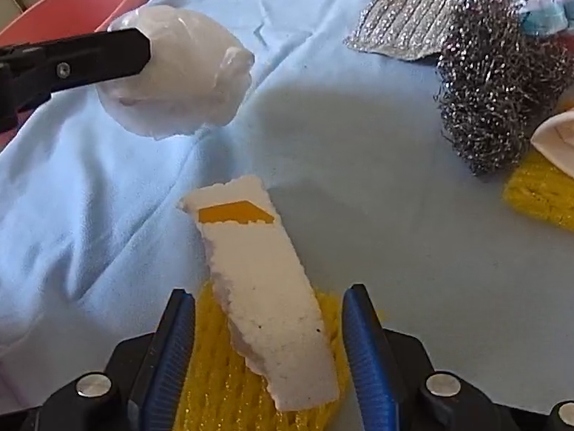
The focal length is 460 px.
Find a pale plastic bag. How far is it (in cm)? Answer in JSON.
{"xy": [193, 82], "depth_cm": 17.0}
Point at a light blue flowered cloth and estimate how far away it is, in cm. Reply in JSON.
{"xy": [16, 256], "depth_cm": 21.6}
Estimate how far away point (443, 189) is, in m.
0.17
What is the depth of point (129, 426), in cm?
7.0
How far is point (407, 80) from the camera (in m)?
0.21
